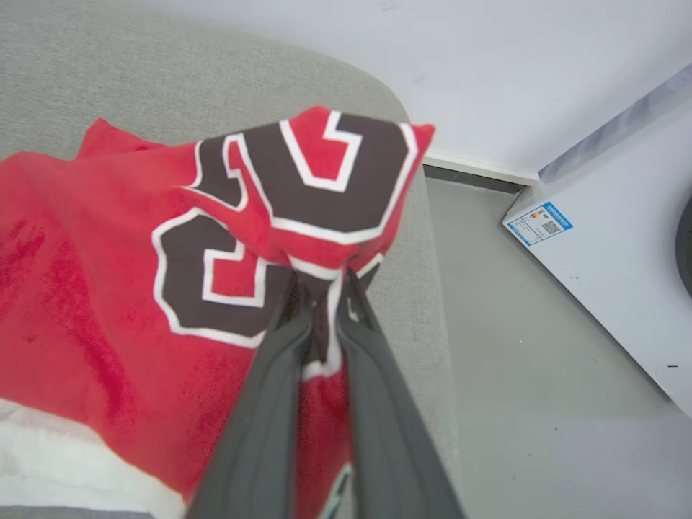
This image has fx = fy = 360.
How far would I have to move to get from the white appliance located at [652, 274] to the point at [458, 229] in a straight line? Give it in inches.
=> Approximately 15.1 in
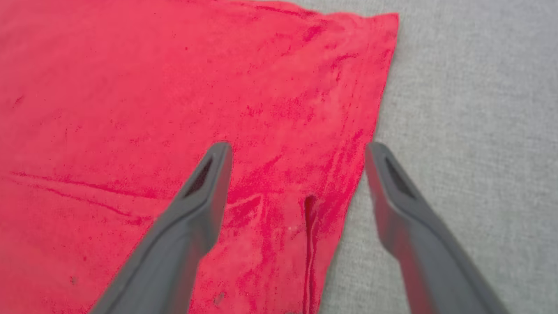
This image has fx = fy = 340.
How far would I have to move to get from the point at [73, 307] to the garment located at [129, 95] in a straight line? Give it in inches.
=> Approximately 4.9 in
